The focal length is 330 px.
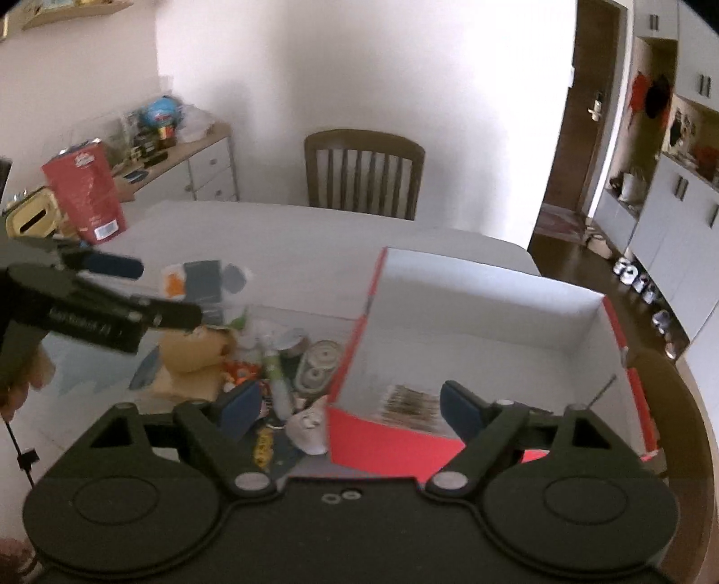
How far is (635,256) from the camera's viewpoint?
1840 millimetres

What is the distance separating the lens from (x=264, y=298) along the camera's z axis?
1.526ft

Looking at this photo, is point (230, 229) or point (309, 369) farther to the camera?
point (230, 229)

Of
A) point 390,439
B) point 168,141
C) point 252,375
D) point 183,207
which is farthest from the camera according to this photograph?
point 168,141

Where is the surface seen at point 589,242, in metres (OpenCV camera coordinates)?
(1.874, -0.507, 2.133)

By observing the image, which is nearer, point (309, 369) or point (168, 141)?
point (309, 369)

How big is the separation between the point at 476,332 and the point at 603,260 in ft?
8.078

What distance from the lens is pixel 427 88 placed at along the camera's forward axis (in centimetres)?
98.2

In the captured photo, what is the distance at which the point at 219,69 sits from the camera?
3.340 feet

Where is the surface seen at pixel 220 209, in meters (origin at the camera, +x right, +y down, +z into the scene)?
(-0.292, -0.215, 0.679)

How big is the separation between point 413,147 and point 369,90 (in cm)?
27.2

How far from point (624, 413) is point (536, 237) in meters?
2.378

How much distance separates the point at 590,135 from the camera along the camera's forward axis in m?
2.098

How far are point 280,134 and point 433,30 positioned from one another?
0.720m

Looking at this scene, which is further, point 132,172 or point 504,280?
point 132,172

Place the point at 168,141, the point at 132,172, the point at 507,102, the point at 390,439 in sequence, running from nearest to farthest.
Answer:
the point at 390,439 → the point at 132,172 → the point at 507,102 → the point at 168,141

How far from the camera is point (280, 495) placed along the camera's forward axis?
5.3 cm

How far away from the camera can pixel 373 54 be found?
0.928 meters

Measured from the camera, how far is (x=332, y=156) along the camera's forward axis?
3.932 feet

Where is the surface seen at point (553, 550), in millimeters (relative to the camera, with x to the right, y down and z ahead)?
(30, 37, 34)

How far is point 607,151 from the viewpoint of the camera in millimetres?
1989

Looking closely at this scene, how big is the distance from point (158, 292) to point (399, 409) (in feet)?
1.344

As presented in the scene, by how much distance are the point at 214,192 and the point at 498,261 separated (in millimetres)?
1101
